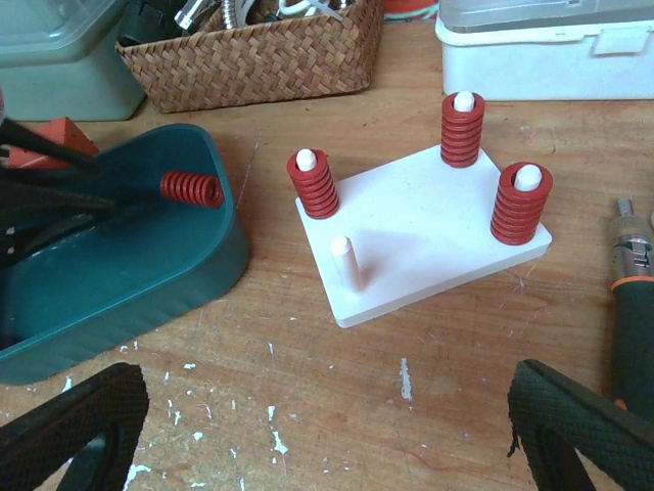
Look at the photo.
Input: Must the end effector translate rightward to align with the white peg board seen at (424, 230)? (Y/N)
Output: Y.
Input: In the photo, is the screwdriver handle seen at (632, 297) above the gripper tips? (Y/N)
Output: Y.
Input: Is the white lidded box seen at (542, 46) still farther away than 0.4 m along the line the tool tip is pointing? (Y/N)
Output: N.
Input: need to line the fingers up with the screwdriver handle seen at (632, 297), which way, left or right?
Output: Right.
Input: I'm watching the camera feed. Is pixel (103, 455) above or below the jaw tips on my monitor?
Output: Below.
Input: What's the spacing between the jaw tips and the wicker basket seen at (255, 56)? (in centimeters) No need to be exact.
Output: 37 cm.
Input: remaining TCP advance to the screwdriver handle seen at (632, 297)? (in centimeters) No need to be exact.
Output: 13 cm.
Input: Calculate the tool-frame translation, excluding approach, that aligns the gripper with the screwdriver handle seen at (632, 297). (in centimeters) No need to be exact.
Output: Right 18 cm; down 6 cm.
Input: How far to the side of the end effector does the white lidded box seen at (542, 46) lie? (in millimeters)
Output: Right 167 mm.
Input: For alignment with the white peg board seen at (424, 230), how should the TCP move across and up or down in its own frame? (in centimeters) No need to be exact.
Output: Right 7 cm; down 5 cm.
